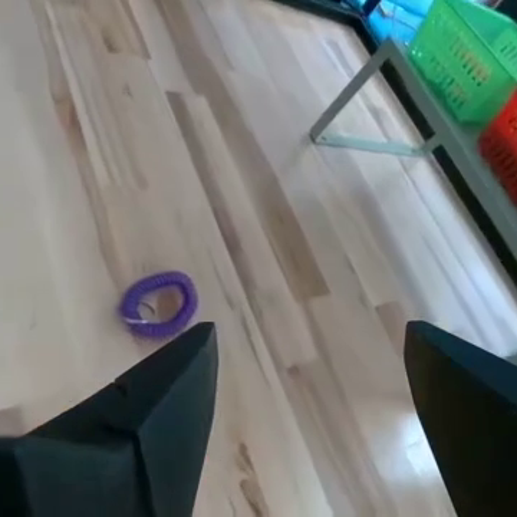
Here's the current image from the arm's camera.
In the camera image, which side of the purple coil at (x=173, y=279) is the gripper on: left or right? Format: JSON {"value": "right"}
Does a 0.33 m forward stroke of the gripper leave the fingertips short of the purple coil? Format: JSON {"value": false}
